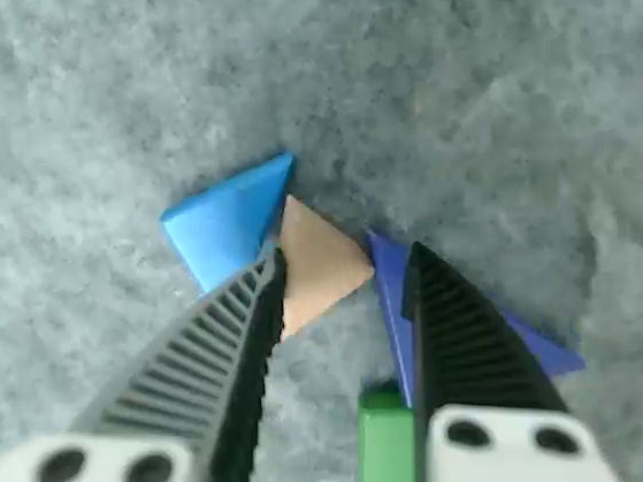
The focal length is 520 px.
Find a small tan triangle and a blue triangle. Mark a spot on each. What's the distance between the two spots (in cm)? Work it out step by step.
Small tan triangle: at (328, 266), depth ≈ 11.6 cm
Blue triangle: at (217, 228), depth ≈ 11.8 cm
Offset across the image ≈ 2.7 cm
Depth offset = 11.8 − 11.6 = 0.2 cm
Straight-line distance = √(offset across the image² + depth offset²) = √(2.7² + 0.2²) = 2.7 cm
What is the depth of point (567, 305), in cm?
13.4
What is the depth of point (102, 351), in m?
0.14
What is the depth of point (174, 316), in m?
0.14
